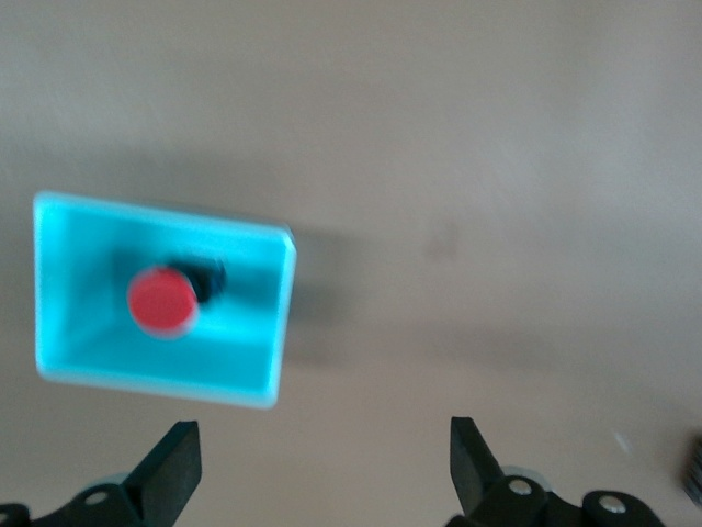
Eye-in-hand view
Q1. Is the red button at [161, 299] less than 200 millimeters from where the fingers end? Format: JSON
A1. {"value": true}

